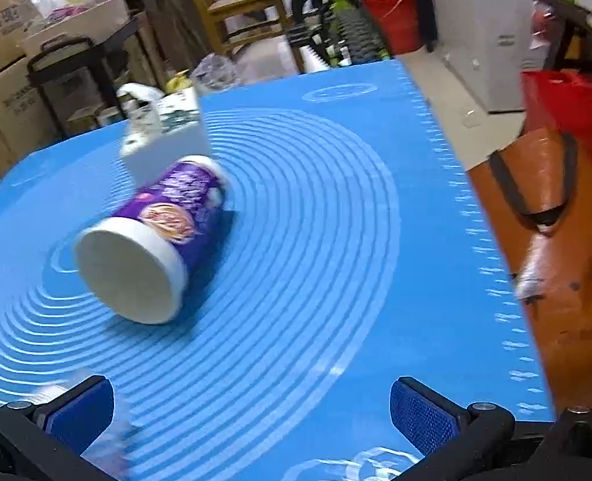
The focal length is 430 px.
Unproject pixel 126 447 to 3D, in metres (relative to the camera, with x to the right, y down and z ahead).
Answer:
(-0.097, 0.119, 0.217)

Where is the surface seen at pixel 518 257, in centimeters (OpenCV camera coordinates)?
(30.6, 1.7, 54.1)

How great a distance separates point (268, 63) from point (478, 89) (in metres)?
1.20

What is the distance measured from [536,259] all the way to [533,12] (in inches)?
38.59

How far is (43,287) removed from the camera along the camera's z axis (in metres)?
0.36

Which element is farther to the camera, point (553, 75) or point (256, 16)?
point (256, 16)

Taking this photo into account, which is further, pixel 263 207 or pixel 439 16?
pixel 439 16

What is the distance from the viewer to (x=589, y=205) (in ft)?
1.79

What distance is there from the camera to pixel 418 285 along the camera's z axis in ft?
0.88

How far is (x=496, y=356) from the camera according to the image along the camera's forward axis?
0.21m

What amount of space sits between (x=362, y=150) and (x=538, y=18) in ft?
3.32

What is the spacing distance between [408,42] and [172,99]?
1.76m

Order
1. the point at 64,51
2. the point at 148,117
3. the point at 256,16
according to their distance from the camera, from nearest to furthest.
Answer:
the point at 148,117 → the point at 64,51 → the point at 256,16

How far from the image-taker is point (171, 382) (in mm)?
249

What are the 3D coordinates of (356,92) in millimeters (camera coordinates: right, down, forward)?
(77, -186, 522)

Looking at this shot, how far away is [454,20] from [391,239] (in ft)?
4.93

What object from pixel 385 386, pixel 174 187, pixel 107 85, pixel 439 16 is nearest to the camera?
pixel 385 386

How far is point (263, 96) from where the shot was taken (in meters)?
0.58

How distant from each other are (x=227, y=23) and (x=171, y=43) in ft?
1.69

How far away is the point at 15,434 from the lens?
65mm

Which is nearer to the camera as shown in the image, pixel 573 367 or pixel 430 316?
pixel 430 316

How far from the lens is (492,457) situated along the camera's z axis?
0.07 meters

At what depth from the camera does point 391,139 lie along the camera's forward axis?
412mm
